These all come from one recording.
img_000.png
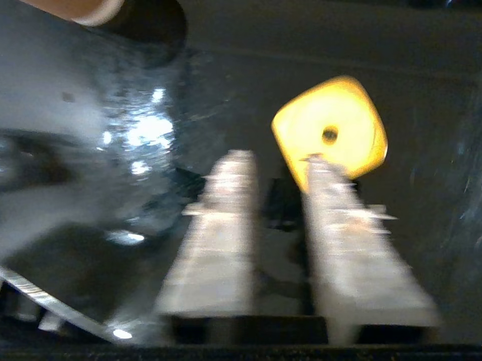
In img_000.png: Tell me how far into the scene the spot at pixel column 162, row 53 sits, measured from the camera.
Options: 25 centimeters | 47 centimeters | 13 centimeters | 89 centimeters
25 centimeters
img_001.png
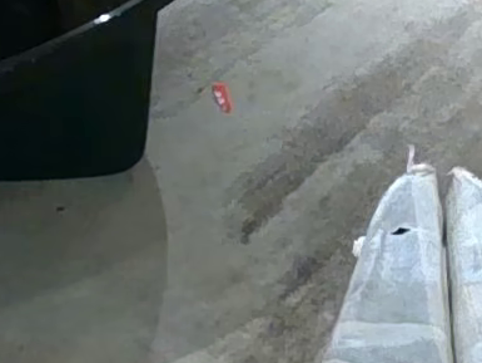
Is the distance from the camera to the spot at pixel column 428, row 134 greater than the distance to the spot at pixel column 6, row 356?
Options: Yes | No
Yes
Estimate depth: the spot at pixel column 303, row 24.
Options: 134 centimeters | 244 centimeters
134 centimeters
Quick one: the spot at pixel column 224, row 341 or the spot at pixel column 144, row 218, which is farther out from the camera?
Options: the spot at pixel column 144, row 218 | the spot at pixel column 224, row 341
the spot at pixel column 144, row 218
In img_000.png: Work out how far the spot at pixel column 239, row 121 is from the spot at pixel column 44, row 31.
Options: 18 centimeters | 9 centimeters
18 centimeters
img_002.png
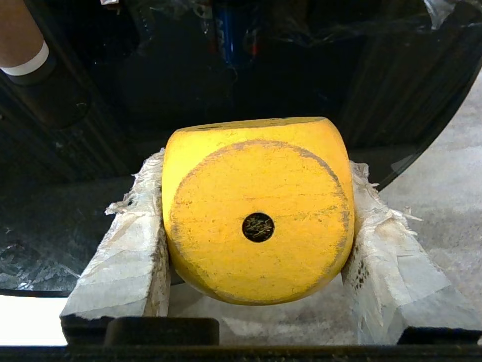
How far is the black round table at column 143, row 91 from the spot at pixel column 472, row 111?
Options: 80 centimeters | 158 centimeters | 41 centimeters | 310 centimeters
80 centimeters
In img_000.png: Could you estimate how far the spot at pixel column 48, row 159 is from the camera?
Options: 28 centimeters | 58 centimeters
28 centimeters
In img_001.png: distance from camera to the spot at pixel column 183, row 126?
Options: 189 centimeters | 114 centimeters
114 centimeters
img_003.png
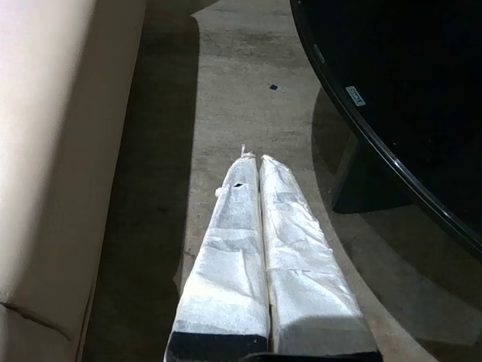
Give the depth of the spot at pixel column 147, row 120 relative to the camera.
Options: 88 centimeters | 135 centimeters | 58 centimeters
88 centimeters
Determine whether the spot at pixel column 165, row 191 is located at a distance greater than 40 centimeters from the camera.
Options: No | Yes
Yes
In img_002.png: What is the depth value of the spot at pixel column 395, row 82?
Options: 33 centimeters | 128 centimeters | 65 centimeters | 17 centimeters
33 centimeters
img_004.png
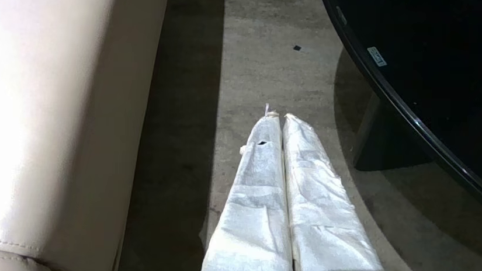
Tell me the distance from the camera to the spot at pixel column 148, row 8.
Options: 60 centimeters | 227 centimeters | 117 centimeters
60 centimeters
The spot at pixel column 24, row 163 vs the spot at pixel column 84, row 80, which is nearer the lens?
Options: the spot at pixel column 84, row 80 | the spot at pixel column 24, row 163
the spot at pixel column 24, row 163
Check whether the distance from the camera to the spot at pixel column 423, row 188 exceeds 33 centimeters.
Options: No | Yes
Yes
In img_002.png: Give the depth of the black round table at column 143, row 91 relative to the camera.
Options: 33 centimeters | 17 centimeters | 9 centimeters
33 centimeters
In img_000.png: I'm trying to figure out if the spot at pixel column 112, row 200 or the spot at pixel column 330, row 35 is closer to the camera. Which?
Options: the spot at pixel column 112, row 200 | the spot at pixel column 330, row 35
the spot at pixel column 330, row 35
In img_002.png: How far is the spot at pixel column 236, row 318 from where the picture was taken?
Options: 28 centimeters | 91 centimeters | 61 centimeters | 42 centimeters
61 centimeters
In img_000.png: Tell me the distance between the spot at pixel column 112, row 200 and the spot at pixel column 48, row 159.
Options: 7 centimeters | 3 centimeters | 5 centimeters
7 centimeters
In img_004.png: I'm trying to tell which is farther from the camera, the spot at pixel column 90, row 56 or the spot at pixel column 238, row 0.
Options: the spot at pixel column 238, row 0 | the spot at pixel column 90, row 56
the spot at pixel column 238, row 0
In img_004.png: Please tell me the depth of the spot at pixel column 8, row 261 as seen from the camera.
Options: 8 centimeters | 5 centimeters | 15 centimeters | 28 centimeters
28 centimeters
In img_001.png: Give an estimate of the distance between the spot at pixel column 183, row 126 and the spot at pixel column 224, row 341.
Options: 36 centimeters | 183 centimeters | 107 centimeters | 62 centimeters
36 centimeters
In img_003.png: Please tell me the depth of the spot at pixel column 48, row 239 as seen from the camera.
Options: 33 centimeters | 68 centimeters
33 centimeters
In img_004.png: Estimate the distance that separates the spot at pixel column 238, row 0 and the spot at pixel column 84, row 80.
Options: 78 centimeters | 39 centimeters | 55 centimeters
78 centimeters
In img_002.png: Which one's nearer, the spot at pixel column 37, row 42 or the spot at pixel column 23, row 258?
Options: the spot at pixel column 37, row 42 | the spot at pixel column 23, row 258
the spot at pixel column 23, row 258
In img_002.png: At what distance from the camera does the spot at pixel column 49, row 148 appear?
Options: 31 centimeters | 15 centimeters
31 centimeters
